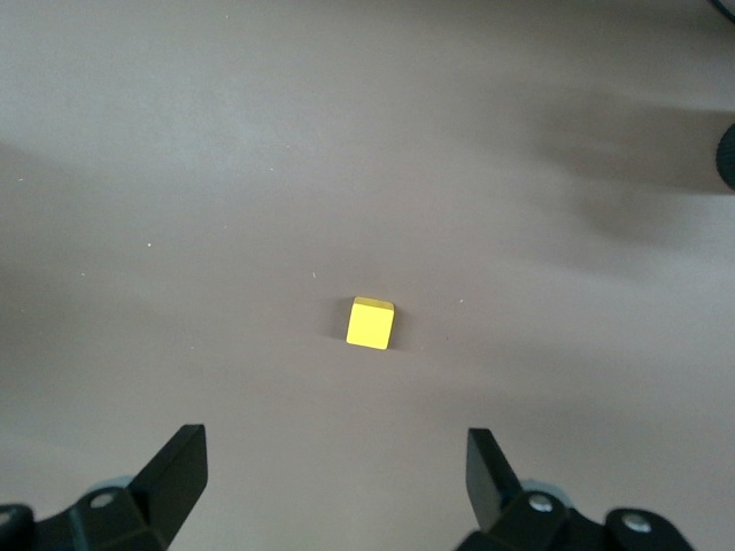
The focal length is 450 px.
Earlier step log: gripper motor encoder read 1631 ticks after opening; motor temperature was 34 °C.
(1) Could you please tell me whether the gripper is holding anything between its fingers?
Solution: No, there is nothing held between the gripper's fingers.
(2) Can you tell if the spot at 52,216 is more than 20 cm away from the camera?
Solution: yes
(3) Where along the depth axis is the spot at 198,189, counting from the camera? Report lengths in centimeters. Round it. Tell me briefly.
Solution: 57 cm, roughly.
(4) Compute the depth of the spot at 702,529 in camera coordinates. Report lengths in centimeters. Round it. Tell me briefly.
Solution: Its depth is about 60 cm.
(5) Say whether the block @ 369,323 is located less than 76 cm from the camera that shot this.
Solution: yes
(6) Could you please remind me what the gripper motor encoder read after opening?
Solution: 1631 ticks
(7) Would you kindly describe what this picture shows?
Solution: A small yellow block sits on a plain greyish surface, with two black gripper fingers reaching in from the bottom and part of a dark object at the right edge.
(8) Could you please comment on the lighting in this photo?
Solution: Dim and uneven, with soft shadows
